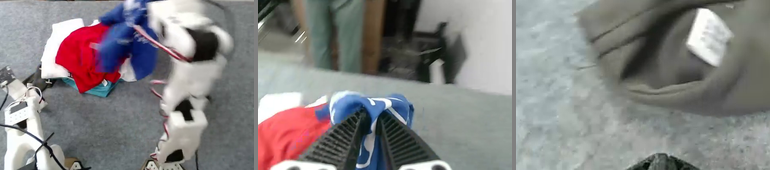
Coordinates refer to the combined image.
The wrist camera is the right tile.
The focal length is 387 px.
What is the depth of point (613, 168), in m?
0.14
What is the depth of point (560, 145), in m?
0.14
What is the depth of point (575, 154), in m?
0.14
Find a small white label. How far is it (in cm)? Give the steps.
Pixel: (708, 37)
Edges: (699, 58), (718, 16)
Size in pixels = √((718 − 699)² + (58 − 16)²) = 46 px
True size ≈ 1.5 cm
Depth = focal length × true size / size in pixels = 387 × 1.5 / 46 = 12.6 cm
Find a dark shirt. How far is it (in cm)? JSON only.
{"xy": [746, 53], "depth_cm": 13.1}
